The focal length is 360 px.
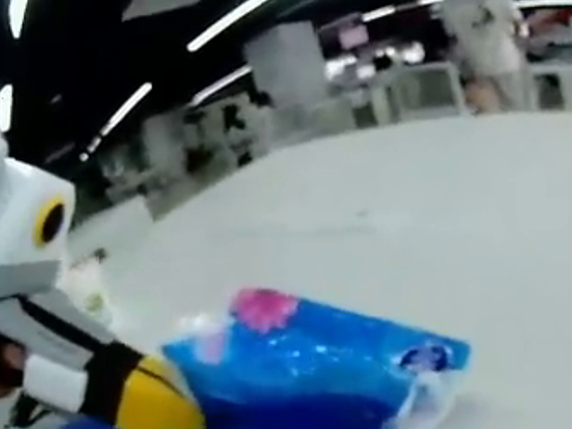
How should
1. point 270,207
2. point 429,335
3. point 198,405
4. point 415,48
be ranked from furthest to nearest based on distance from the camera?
point 415,48 → point 270,207 → point 198,405 → point 429,335

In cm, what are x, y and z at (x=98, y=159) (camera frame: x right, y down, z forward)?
(-280.6, -92.7, 481.8)

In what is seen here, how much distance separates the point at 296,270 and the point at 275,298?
0.445 feet

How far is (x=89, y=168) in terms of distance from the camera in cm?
475.4

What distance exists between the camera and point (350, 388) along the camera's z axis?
0.12 m

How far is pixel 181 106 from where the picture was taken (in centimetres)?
519.8

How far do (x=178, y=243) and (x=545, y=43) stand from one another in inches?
181.92

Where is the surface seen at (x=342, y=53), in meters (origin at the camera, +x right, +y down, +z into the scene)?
(0.468, -1.678, 3.476)

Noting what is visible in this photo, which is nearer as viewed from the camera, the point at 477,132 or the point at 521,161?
the point at 521,161

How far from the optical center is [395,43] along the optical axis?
3.00m

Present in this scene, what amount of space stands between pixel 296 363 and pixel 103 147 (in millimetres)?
5579

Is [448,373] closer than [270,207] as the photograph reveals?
Yes

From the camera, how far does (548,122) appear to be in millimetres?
539

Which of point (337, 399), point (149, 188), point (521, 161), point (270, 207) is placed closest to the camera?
point (337, 399)

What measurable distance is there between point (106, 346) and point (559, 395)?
0.23m

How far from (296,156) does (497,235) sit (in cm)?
74.7

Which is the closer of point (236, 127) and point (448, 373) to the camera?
point (448, 373)

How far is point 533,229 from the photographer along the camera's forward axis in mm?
236

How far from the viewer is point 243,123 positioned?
3.58 metres

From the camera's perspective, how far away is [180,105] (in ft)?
17.02

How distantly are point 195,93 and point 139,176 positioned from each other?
4.731 ft

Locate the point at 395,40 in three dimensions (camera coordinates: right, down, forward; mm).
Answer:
(864, -1645, 2966)

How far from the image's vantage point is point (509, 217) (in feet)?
0.88
